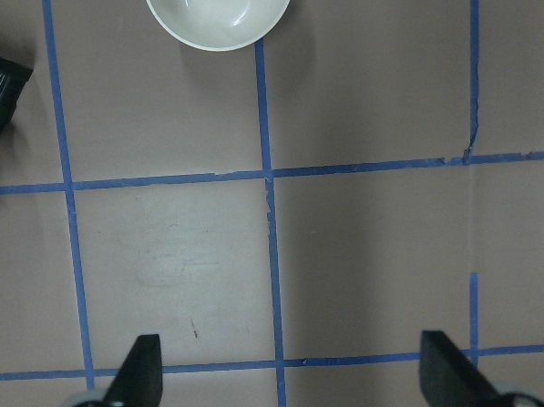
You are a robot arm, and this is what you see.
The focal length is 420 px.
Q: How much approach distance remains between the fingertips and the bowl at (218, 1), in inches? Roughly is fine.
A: It's 13 in.
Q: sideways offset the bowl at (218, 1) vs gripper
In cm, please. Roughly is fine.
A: Just about 6 cm to the left.
